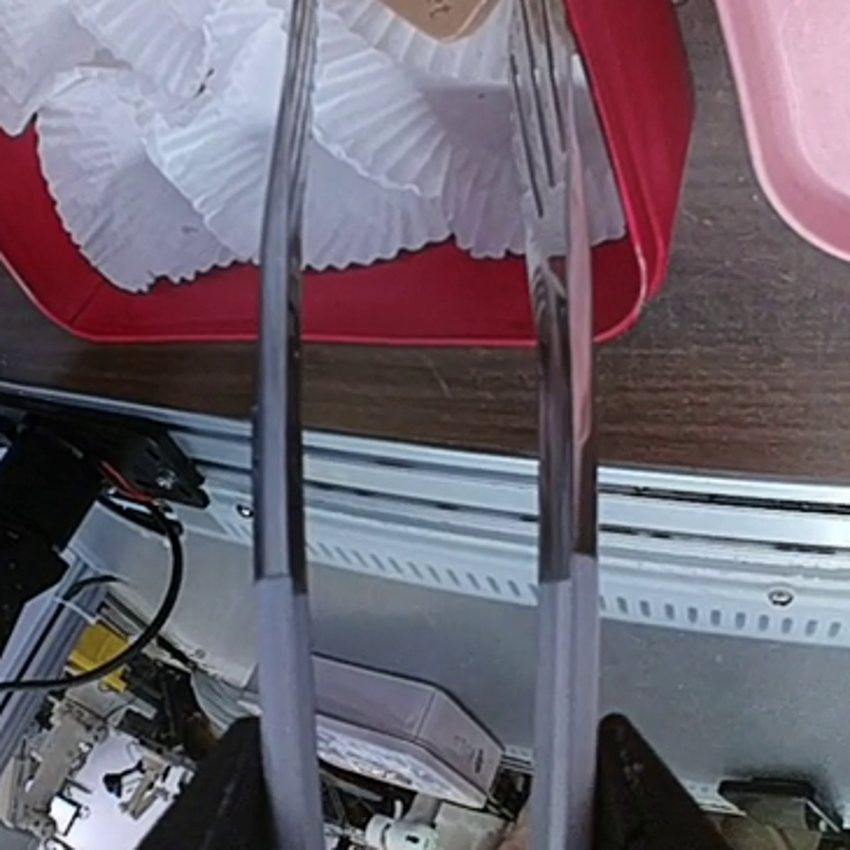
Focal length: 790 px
Query: Nudging the paper cup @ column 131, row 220 sideways with fingers on its right side in the camera's view: toward the gripper or away from the gripper?
A. away from the gripper
B. toward the gripper
Result: A
Query: To approach the paper cup, should a gripper at the image's centre head left or right in the picture?
A. right
B. left
Result: B
